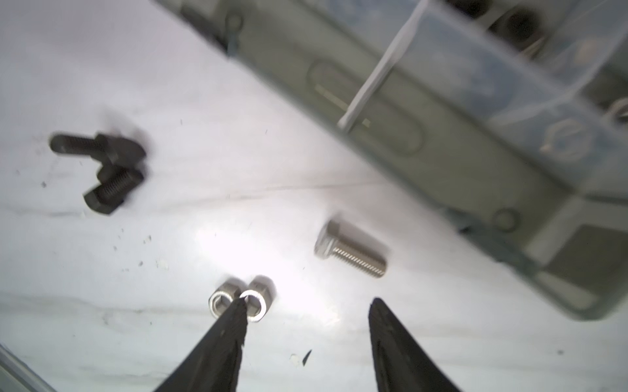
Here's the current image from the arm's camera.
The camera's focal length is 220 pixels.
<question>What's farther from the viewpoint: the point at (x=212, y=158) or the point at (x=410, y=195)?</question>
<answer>point at (x=212, y=158)</answer>
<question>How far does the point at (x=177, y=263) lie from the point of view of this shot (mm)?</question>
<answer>196</answer>
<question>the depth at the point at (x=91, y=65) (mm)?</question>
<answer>202</answer>
